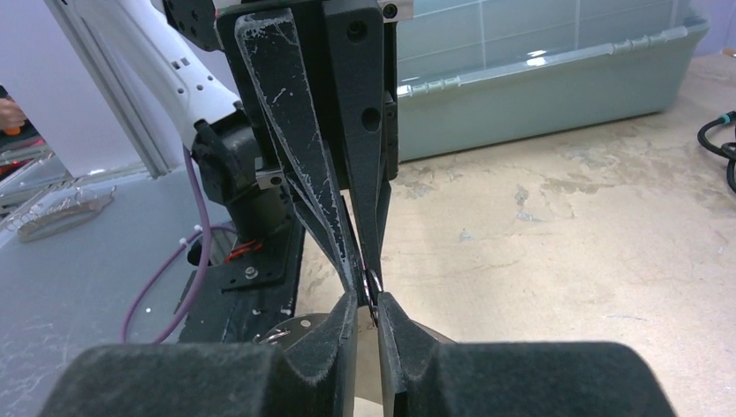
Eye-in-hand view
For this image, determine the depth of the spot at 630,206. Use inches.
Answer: 15.1
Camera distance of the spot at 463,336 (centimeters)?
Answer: 30.5
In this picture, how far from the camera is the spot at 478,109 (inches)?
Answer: 19.6
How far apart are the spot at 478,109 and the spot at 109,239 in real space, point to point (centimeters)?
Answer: 54.7
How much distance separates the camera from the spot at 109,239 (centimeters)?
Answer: 55.1
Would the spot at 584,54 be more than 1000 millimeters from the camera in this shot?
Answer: Nope.
